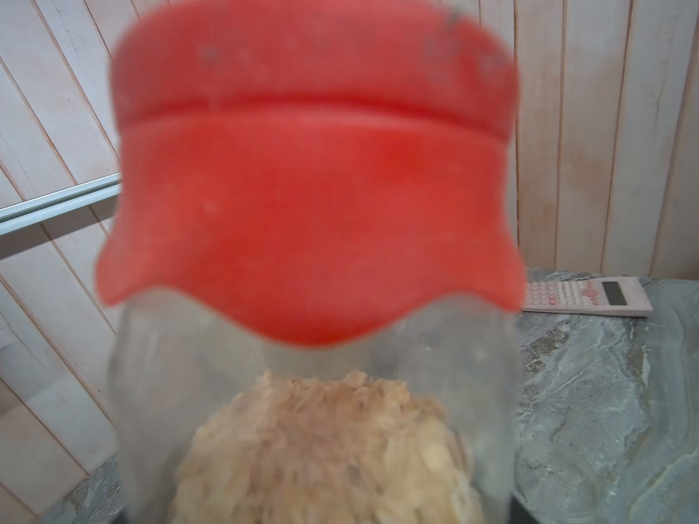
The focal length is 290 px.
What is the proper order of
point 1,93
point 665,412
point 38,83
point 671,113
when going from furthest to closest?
point 671,113 → point 38,83 → point 1,93 → point 665,412

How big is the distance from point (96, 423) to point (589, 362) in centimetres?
76.4

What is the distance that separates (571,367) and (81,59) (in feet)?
2.766

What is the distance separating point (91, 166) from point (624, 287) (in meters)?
0.873

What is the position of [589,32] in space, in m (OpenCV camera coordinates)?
(0.365, -0.329, 0.492)

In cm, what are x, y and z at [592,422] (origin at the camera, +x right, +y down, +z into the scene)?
(26.6, 16.6, 34.3)

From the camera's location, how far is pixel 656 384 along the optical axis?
36.3cm

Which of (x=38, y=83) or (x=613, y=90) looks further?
(x=613, y=90)

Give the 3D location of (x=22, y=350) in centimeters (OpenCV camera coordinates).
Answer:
(-49.1, 12.5, 39.6)

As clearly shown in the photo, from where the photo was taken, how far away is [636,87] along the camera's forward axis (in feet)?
1.599

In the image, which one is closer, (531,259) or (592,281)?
(592,281)

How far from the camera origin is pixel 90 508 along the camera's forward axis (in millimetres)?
382

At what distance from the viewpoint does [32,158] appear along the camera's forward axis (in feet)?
1.306

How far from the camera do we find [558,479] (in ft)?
0.997

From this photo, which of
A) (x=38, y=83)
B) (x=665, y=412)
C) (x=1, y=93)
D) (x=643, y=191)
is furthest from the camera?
(x=643, y=191)

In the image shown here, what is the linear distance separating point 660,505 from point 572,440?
0.068 metres

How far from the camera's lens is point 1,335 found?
377 millimetres

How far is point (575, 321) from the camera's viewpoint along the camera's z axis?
1.554ft

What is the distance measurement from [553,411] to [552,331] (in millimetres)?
139

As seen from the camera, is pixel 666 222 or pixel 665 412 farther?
pixel 666 222

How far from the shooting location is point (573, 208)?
0.595 metres

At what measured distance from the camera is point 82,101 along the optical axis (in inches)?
17.56

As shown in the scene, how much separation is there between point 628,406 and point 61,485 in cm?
80.5
